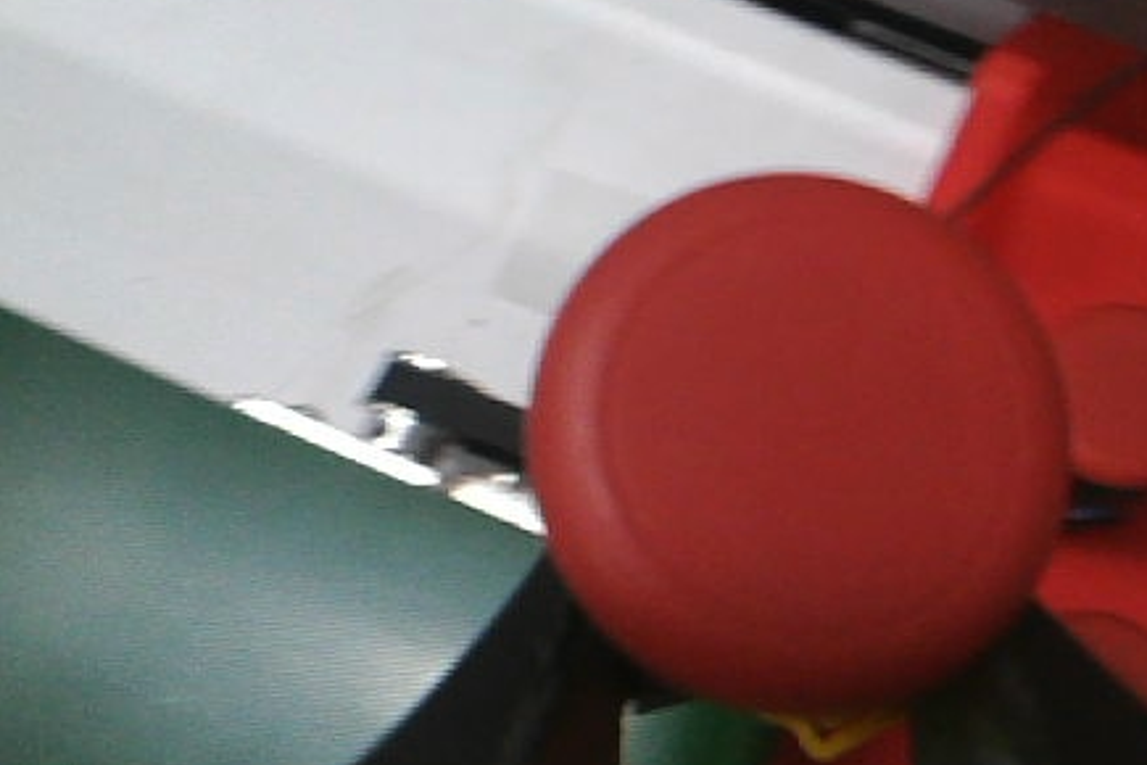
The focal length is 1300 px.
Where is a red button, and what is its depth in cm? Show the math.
Location: (800, 449)
Opposite edges: (771, 176), (820, 710)
Span in the image = sqrt((820 - 771)^2 + (710 - 176)^2) = 536 px
Actual span ≈ 3.6 cm
Distance = focal length * actual span / span in the image = 1300 * 3.6 / 536 = 8.7 cm
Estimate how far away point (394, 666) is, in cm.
24.1
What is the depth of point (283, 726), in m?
0.237
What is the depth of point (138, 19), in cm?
36.8
